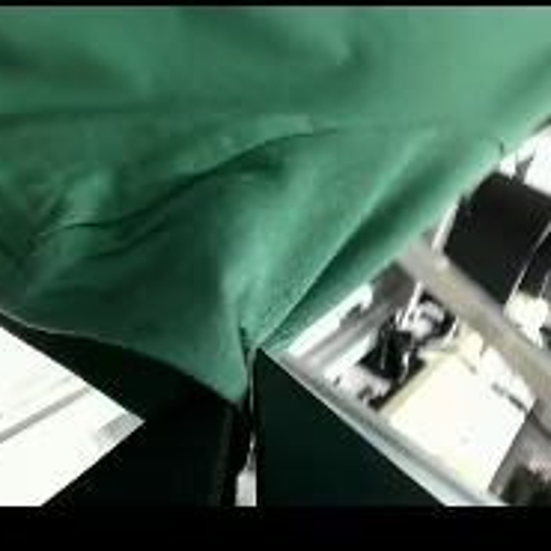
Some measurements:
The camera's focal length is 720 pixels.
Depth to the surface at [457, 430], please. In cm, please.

92.7

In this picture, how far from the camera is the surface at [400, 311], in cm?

66.2

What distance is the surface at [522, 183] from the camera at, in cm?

64.4

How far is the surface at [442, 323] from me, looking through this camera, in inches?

27.7

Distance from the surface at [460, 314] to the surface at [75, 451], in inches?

9.8

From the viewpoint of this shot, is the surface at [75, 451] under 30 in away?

yes

